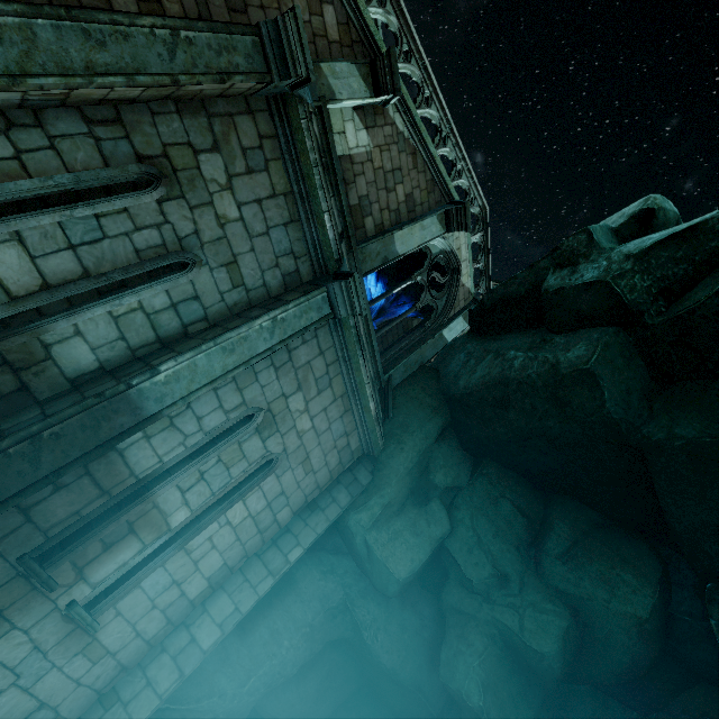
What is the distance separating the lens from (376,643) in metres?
7.15

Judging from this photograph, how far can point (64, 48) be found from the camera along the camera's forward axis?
9.92ft

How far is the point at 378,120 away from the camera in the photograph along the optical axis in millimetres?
7852

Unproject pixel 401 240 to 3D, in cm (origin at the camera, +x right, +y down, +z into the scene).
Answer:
(99, -280, 848)

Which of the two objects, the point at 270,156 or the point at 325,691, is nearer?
the point at 270,156

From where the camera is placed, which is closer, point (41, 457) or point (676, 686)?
point (41, 457)

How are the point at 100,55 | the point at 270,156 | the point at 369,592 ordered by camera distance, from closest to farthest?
the point at 100,55
the point at 270,156
the point at 369,592

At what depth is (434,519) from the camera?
7367 mm

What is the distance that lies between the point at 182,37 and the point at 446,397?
777 cm

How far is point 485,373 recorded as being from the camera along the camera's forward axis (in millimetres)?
7836

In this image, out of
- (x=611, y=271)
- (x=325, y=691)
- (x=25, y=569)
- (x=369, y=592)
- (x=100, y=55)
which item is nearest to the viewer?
(x=100, y=55)

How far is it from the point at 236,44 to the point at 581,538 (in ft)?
32.0

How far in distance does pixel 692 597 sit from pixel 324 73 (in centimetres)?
1125

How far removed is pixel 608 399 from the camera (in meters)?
5.41

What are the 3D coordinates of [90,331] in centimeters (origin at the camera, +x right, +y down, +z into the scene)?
(-296, -30, 396)

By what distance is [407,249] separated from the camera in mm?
8695

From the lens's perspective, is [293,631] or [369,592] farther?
[369,592]

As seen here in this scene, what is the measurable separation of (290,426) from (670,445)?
18.8ft

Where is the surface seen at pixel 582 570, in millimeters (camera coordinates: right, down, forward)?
(4175, 3944, 6730)

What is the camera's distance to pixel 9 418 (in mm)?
3496

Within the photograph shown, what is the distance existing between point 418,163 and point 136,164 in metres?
7.04

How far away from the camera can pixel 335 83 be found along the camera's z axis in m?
6.37

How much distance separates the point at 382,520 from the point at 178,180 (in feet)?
21.7
